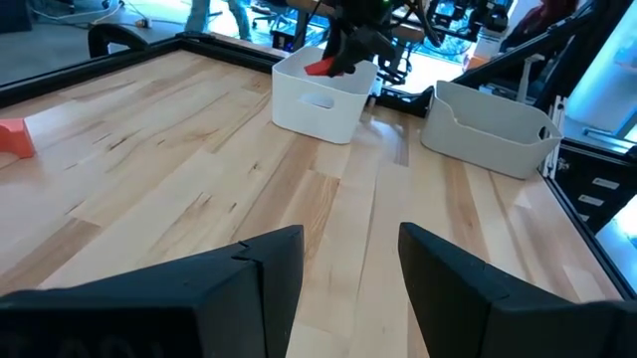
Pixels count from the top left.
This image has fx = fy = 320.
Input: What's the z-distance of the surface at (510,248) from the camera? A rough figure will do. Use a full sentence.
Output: From the viewpoint of this photo, the surface at (510,248) is 15 inches away.
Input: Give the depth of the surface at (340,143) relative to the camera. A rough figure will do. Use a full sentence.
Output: The surface at (340,143) has a depth from the camera of 19 inches.
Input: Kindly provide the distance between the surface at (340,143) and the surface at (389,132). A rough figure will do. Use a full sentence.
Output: The 3D distance between the surface at (340,143) and the surface at (389,132) comes to 5 inches.
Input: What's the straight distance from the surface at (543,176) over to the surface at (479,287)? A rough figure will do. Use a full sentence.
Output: The segment joining the surface at (543,176) and the surface at (479,287) has a length of 23 inches.
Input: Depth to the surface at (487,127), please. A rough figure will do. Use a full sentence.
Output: The scene depth at the surface at (487,127) is 23 inches.
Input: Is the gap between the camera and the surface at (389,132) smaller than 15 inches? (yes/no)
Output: no
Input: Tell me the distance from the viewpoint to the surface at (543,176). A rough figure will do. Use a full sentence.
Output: Seen from the camera, the surface at (543,176) lies at a depth of 21 inches.
